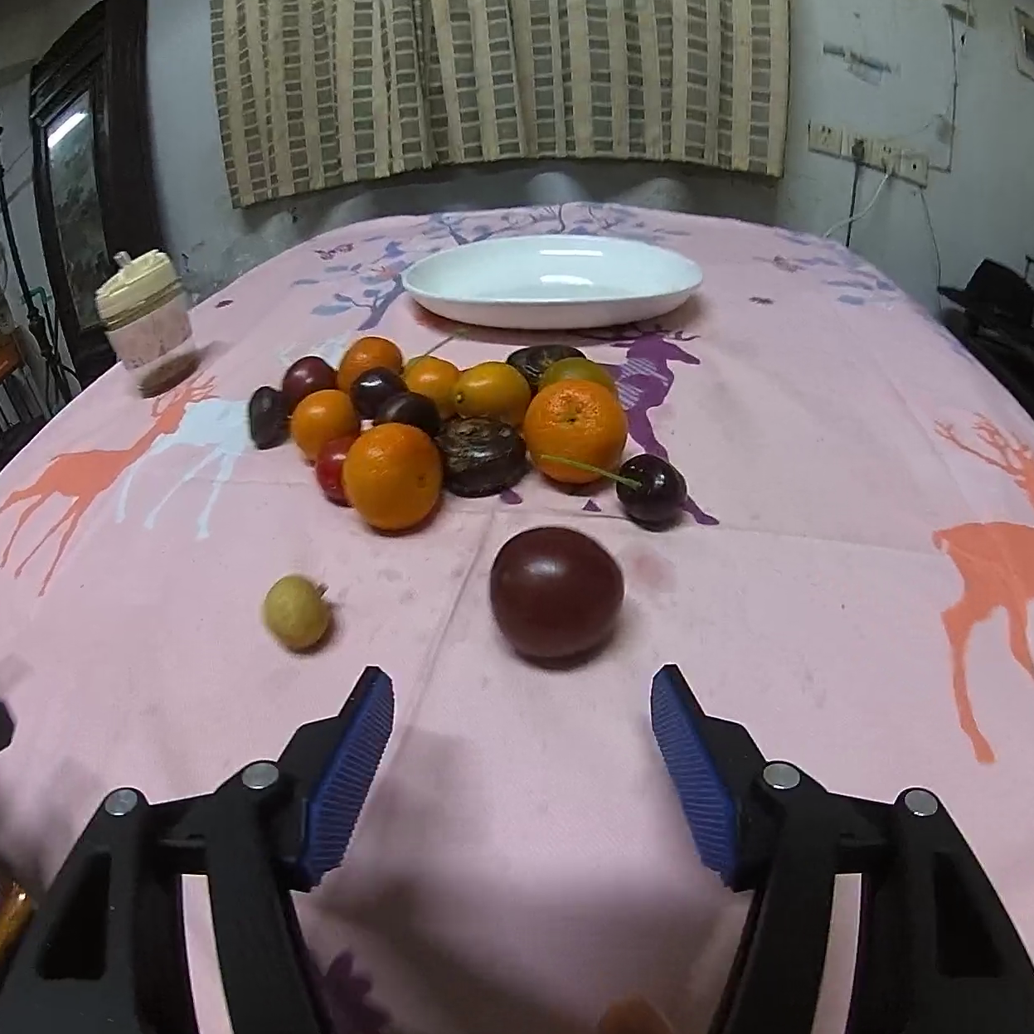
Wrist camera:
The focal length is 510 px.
the dark red plum, width
Roughly is fine. Around 4 centimeters.
Let me know the depth of the dark red plum. Roughly is fine. Around 14 centimeters.
How far away does the empty white oval dish sit from the point where this was shot? Roughly is fine. Around 43 centimeters.
The small yellow fruit and the stemmed cherry: which one is nearer to the camera? The small yellow fruit.
Now find how far the empty white oval dish @ column 551, row 280 is from the lidded jar @ column 145, row 326. Roughly is fine. Around 37 centimeters.
How far away from the viewer does the lidded jar sit? Roughly is fine. Around 31 centimeters.
